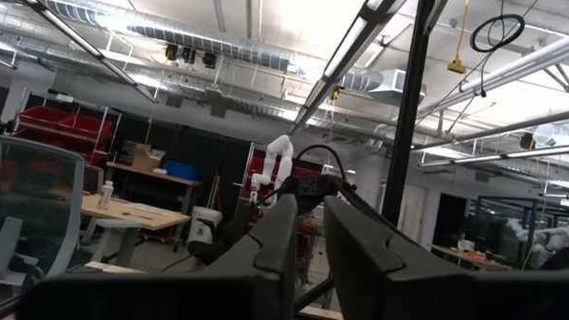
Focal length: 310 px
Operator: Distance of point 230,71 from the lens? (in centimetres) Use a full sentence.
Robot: The range from the camera to point 230,71 is 446.4 cm.
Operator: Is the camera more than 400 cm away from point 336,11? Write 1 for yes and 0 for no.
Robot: 0
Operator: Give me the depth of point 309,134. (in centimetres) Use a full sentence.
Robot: The distance between the lens and point 309,134 is 522.6 cm.
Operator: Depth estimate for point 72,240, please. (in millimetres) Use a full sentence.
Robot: Point 72,240 sits 1470 mm from the camera.
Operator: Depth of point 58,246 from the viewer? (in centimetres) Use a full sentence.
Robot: The distance between the lens and point 58,246 is 146.6 cm.
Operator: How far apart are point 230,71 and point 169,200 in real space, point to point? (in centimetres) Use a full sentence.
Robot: The distance from point 230,71 to point 169,200 is 200.4 cm.
